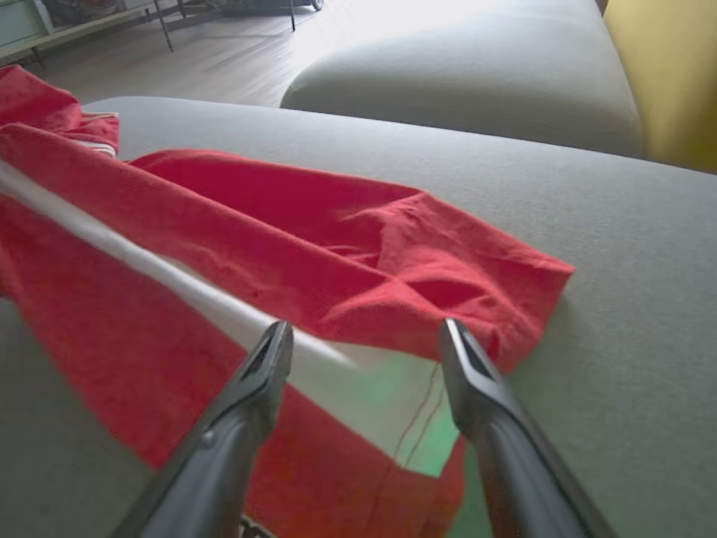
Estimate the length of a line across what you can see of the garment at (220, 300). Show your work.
Real size: about 18.1 cm
Edges: (144, 459), (285, 166)
Apparent size = sqrt((285 - 144)^2 + (459 - 166)^2) = 325 px
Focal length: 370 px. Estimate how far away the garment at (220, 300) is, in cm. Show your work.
Distance = focal length * real size / apparent size = 370 * 18.1 / 325 = 20.6 cm
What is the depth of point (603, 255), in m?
0.231
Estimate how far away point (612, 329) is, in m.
0.192
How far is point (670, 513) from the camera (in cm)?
13.4
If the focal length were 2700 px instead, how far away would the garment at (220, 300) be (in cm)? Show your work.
Distance = focal length * real size / apparent size = 2700 * 18.1 / 325 = 150.4 cm
